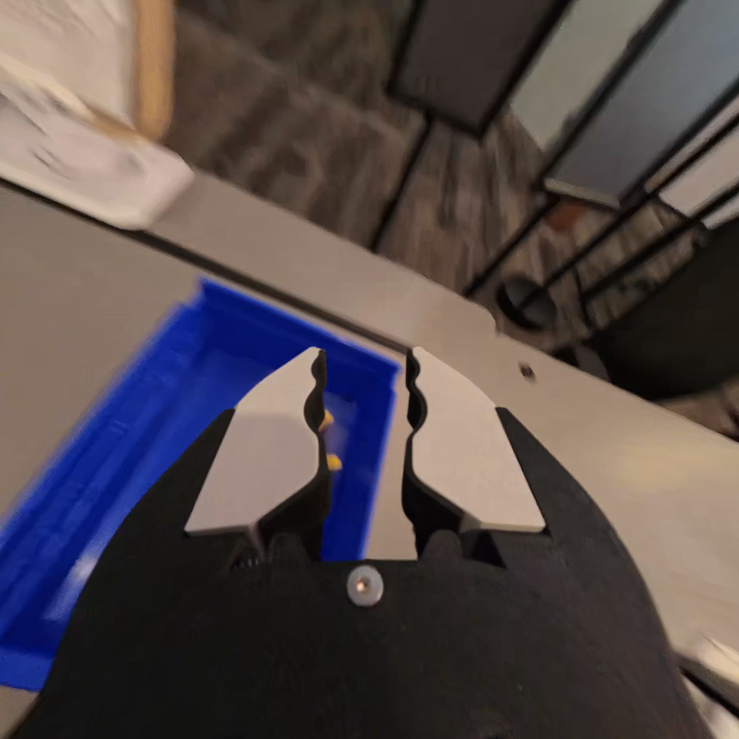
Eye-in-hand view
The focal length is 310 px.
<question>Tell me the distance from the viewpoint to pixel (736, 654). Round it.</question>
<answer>around 13 inches</answer>
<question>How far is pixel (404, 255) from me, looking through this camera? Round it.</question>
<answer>around 67 inches</answer>
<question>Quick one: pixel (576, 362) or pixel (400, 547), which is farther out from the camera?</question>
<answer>pixel (576, 362)</answer>
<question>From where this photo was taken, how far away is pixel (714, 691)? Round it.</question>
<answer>around 9 inches</answer>
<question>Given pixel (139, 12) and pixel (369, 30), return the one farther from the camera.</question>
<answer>pixel (369, 30)</answer>
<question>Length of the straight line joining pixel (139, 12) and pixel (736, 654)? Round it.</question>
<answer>around 33 inches</answer>
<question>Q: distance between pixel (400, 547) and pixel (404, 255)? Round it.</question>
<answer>around 63 inches</answer>
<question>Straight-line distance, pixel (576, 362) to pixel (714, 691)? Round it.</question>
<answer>around 26 inches</answer>
